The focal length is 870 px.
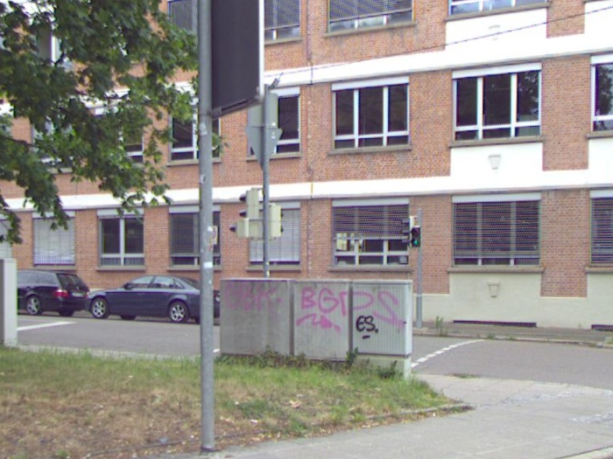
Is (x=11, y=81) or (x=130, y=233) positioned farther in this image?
(x=130, y=233)

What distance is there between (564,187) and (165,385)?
1937cm

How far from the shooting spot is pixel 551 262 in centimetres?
2600

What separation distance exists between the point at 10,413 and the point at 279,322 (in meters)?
5.94

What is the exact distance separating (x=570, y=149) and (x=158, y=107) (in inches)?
754

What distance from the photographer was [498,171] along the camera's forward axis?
87.4 ft

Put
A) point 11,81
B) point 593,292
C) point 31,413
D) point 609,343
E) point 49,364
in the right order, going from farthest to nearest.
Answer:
point 593,292 → point 609,343 → point 49,364 → point 11,81 → point 31,413

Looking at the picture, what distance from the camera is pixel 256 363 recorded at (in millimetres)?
11957

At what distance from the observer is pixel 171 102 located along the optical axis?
8.87 meters

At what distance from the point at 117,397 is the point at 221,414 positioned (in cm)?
103

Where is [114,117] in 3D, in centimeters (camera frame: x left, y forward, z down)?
(221, 984, -123)

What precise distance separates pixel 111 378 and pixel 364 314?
13.4 ft

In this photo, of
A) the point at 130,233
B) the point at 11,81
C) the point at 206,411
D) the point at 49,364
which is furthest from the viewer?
the point at 130,233

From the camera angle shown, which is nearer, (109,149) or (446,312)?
(109,149)

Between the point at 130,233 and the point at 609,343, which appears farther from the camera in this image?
the point at 130,233

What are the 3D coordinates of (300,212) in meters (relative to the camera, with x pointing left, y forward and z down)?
(0.27, 29.13, -0.51)

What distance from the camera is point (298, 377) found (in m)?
10.1

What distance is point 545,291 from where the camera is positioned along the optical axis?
85.4 ft

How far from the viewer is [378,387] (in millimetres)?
10212

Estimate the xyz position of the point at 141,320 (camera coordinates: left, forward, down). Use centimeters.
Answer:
(470, 2418, 248)

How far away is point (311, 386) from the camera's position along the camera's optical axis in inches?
380

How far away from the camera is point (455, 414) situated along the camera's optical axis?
956cm

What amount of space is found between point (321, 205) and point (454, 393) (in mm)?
18331
